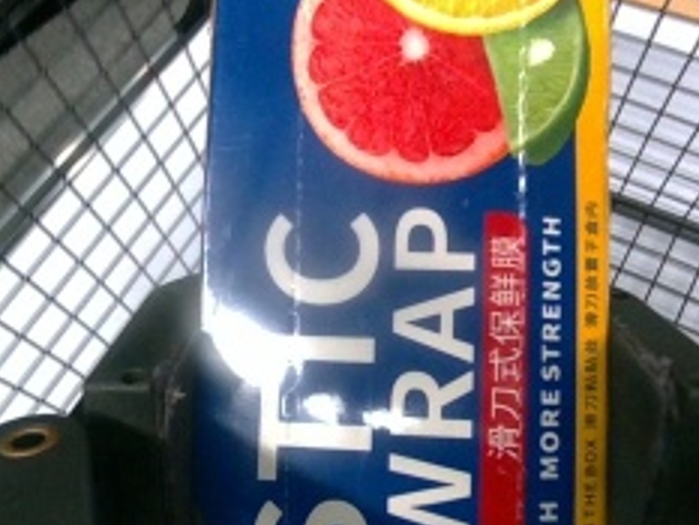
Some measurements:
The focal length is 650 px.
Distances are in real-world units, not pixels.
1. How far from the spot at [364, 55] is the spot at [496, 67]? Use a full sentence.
Measured point to point, the spot at [496, 67] and the spot at [364, 55] are 0.6 in apart.
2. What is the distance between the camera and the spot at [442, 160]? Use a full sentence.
Looking through the camera, the spot at [442, 160] is about 2.9 in away.
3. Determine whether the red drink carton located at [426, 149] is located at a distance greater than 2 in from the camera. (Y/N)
I can't tell, because I don't see any red drink carton.
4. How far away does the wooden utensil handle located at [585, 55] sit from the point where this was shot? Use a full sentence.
This photo doesn't show any wooden utensil handle.
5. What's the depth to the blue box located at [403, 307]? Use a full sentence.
The camera's distance to the blue box located at [403, 307] comes out to 2.8 in.
